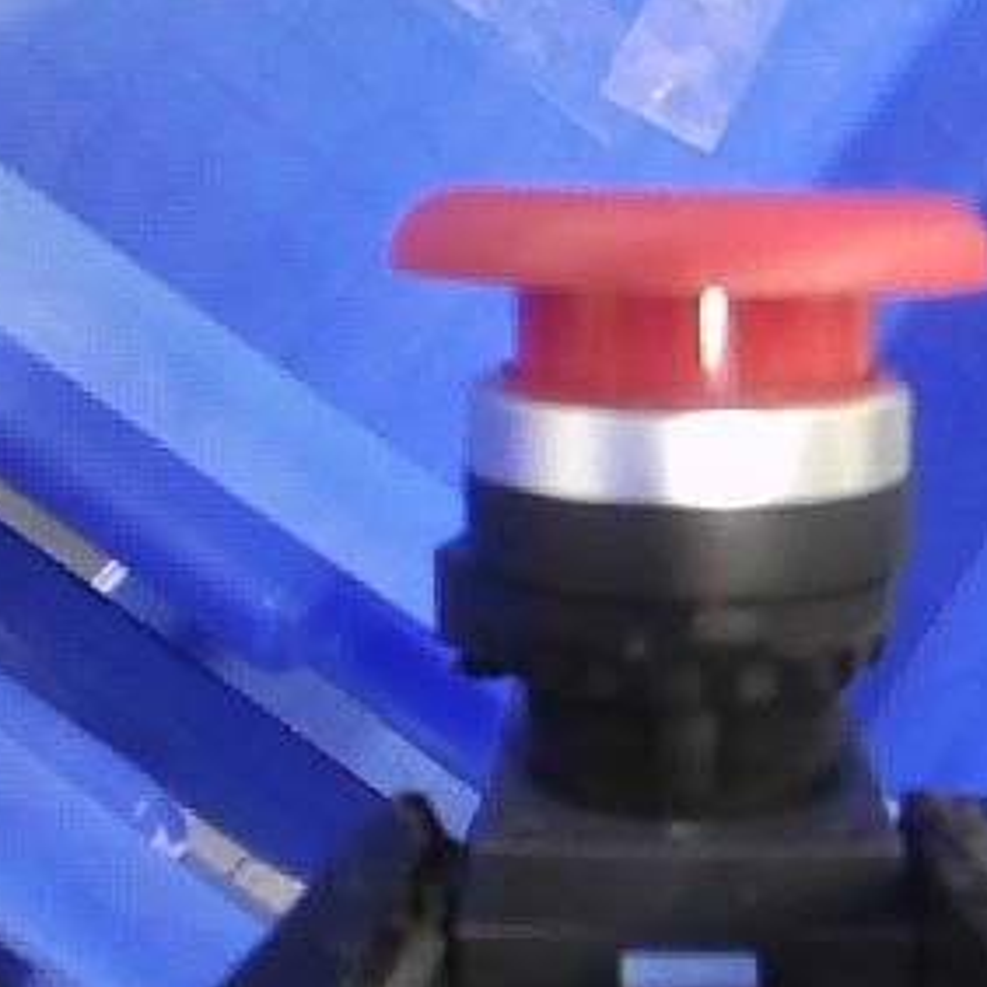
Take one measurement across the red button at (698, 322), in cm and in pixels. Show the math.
True span ≈ 1.2 cm
Endpoints: (698, 194), (698, 404)
Apparent span = 404 − 194 = 210 px
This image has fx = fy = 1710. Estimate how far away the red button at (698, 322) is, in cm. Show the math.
Depth = focal length × true span / apparent span = 1710 × 1.2 / 210 = 9.8 cm
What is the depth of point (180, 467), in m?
0.199
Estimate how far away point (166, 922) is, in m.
0.178
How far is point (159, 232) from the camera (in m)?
0.365
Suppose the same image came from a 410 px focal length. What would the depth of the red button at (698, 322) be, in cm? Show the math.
Depth = focal length × true span / apparent span = 410 × 1.2 / 210 = 2.3 cm
